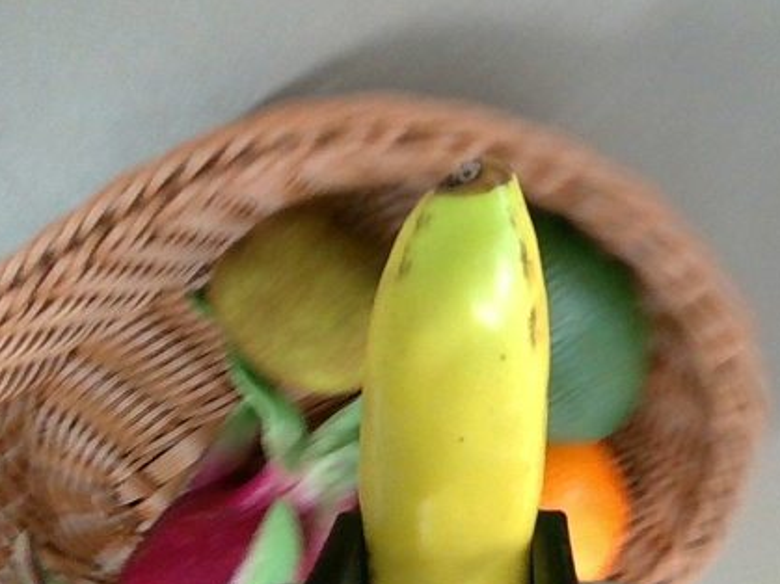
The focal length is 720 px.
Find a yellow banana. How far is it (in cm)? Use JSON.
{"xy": [455, 415], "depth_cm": 12.9}
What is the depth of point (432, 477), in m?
0.132
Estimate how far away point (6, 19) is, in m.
0.243
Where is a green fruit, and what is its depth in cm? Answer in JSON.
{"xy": [596, 330], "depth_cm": 21.6}
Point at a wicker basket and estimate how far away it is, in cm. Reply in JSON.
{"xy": [45, 376], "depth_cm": 28.5}
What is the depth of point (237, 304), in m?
0.225
